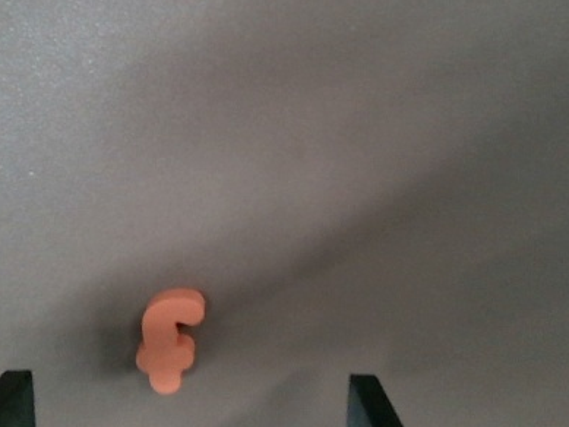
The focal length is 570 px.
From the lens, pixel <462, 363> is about 18.0 cm away.
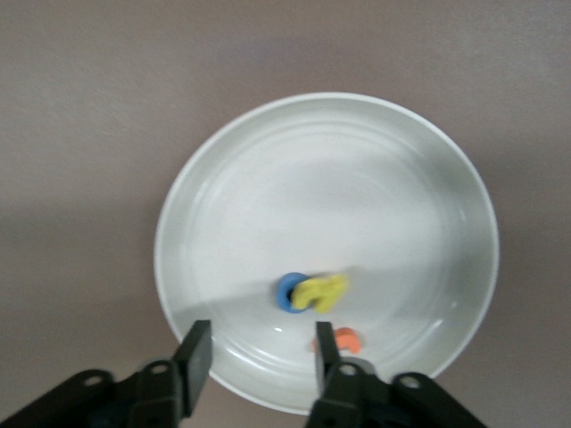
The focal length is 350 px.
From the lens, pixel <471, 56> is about 19.9 cm away.
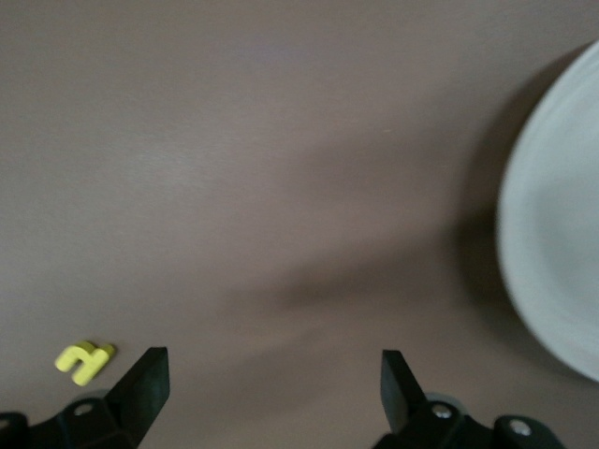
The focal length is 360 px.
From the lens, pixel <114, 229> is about 22.0 cm away.
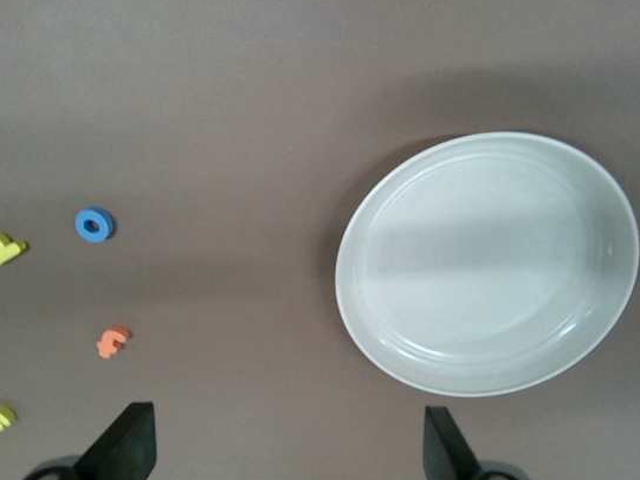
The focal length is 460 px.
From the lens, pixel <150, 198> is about 32.7 cm away.
